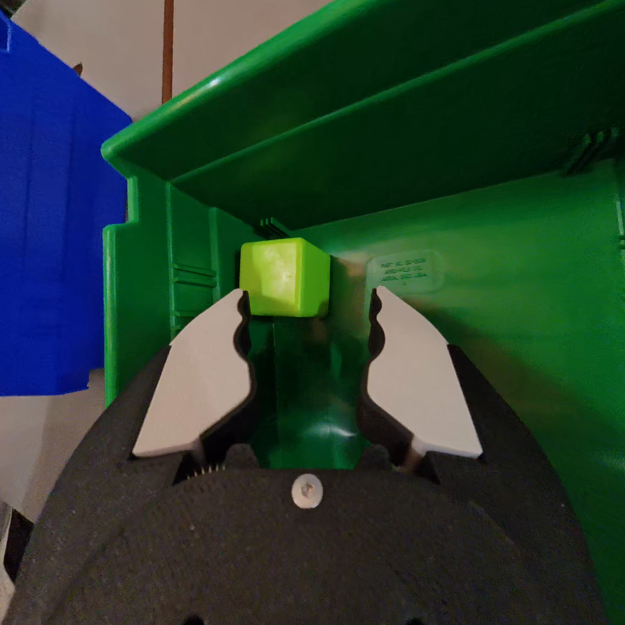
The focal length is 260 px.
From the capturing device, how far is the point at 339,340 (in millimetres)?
169

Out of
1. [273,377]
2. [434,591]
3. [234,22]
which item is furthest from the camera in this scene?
[234,22]

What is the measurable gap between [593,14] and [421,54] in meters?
0.041

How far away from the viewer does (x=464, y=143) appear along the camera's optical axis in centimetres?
10.8

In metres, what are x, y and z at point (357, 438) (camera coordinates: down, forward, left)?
(0.078, 0.163, -0.028)

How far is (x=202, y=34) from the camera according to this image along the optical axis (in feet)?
0.751

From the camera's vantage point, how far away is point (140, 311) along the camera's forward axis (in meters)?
0.115

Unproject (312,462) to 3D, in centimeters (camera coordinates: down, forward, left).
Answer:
(10.0, 17.6, 0.0)

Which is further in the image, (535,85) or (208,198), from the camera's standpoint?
(208,198)

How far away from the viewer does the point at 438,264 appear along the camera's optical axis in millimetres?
146

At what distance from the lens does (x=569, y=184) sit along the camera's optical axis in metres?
0.123

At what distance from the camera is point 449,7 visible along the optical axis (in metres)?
0.065

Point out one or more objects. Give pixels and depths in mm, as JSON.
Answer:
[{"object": "blue bin", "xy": [50, 236], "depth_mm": 220}, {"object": "lime green cube", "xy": [284, 277], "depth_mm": 139}, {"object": "green bin", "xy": [439, 175], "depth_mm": 128}]

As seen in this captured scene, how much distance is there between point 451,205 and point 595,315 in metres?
0.083

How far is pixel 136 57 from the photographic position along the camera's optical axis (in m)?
0.275

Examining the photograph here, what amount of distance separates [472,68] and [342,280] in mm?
109

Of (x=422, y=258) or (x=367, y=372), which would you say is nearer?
(x=367, y=372)

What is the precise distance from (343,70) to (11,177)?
0.863 ft
